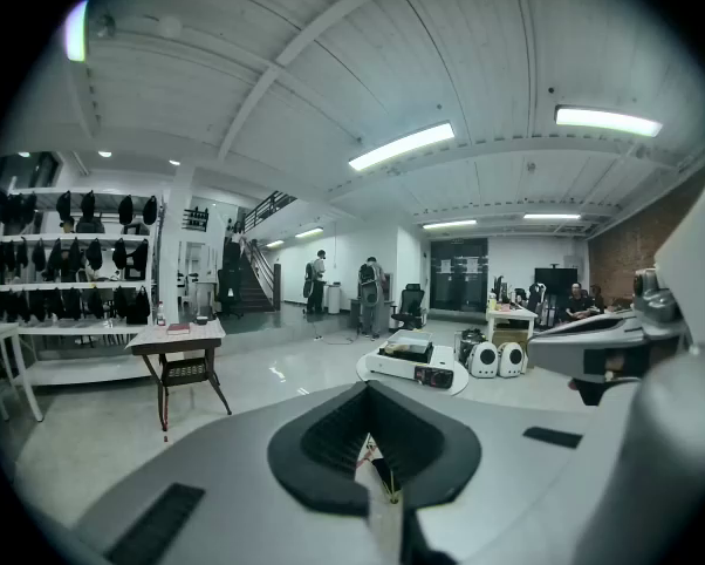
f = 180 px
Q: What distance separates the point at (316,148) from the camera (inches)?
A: Approximately 80.2 in
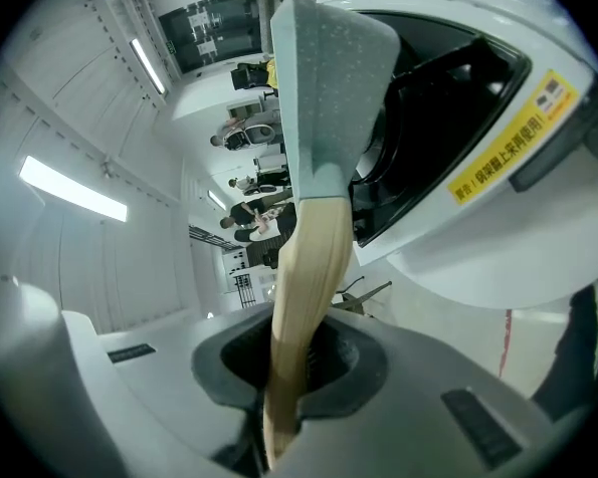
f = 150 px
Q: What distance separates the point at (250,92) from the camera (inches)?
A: Approximately 76.5 in
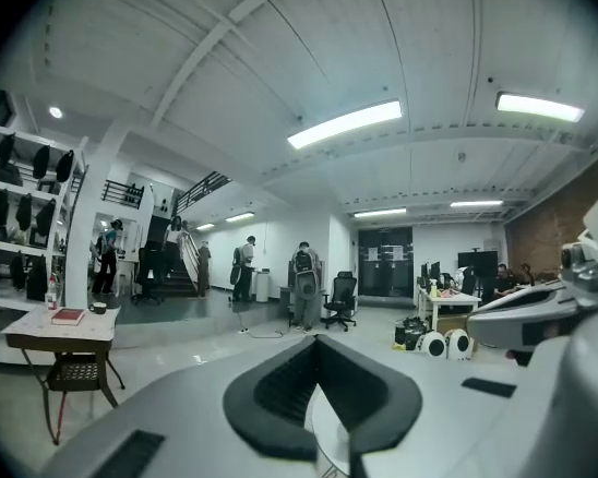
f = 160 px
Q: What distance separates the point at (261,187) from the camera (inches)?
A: Approximately 122.1 in
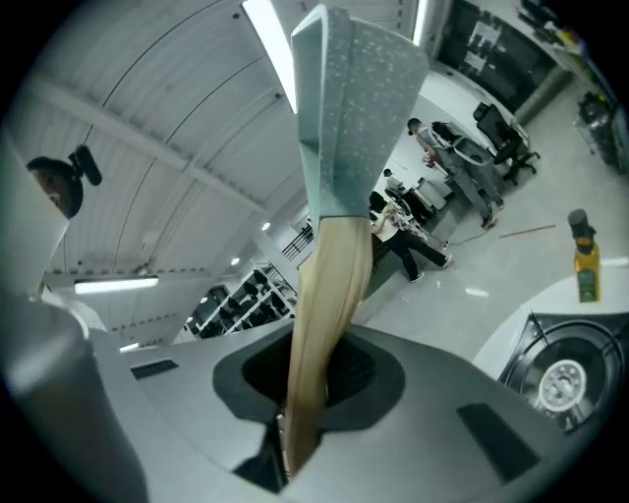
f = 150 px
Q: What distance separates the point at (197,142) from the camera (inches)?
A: Approximately 42.5 in
